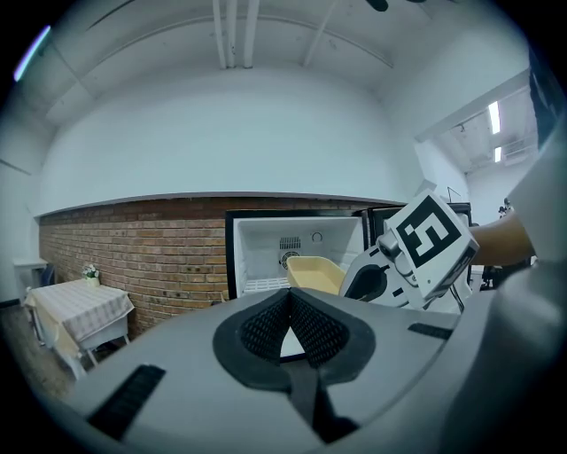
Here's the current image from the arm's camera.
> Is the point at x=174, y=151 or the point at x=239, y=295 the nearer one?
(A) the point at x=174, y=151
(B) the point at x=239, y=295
B
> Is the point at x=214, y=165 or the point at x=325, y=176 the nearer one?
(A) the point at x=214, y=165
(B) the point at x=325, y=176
A
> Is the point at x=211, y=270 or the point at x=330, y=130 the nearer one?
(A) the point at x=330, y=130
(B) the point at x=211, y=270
B
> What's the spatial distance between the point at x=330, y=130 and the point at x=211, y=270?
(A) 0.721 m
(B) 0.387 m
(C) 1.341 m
C
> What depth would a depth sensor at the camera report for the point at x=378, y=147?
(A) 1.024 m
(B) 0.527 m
A
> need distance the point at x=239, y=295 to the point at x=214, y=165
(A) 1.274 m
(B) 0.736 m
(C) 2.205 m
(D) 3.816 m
B
